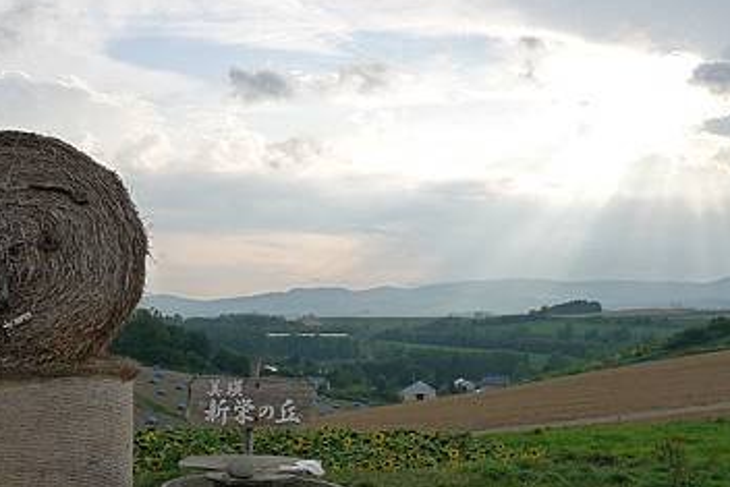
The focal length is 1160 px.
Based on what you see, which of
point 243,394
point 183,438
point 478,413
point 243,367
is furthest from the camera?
point 243,367

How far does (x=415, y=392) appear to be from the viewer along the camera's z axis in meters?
68.8

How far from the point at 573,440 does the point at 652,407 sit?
1139cm

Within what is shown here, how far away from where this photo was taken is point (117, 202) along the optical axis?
10597 mm

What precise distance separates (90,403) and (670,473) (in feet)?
26.6

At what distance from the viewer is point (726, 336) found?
5933 centimetres

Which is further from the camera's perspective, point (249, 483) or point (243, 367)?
point (243, 367)

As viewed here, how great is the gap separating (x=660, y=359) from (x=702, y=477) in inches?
1506

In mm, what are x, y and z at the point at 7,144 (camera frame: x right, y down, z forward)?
(-3241, -901, 10438)

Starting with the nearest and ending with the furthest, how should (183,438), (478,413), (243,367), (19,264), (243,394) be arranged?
1. (19,264)
2. (243,394)
3. (183,438)
4. (478,413)
5. (243,367)

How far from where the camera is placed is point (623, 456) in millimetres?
16572

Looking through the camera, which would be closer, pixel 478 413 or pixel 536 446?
pixel 536 446

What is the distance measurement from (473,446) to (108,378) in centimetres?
950

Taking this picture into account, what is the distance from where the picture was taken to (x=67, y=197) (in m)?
10.3

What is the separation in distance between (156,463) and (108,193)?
5.20 meters

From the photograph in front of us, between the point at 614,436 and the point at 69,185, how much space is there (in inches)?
495

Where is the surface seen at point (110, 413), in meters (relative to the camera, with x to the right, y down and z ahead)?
(-2.19, 1.46, 9.97)

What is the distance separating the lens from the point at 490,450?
58.6 feet

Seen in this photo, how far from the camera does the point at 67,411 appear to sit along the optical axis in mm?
9645

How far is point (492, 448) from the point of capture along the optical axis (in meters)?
18.1

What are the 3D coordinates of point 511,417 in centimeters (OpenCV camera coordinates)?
(364, 434, 2902)

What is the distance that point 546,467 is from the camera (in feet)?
50.9
